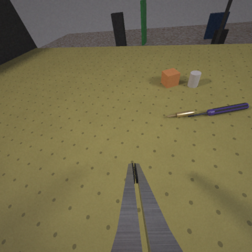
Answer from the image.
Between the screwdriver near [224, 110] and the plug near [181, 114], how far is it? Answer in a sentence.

The real-world distance between the plug near [181, 114] and the screwdriver near [224, 110] is approximately 7.3 cm.

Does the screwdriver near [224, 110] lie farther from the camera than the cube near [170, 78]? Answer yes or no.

no

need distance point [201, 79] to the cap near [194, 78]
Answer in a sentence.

The vector from point [201, 79] to the cap near [194, 78] has a length of 5.1 cm.

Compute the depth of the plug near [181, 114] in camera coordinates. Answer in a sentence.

The plug near [181, 114] has a depth from the camera of 24.0 cm.

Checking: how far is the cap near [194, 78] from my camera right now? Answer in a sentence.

The depth of the cap near [194, 78] is 28.6 cm.

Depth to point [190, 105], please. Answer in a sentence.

Along the camera's viewing axis, point [190, 105] is 26.5 cm out.

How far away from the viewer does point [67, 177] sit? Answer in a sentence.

Point [67, 177] lies at roughly 19.7 cm from the camera.

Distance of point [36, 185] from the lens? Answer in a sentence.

The camera sees point [36, 185] at a depth of 19.5 cm.

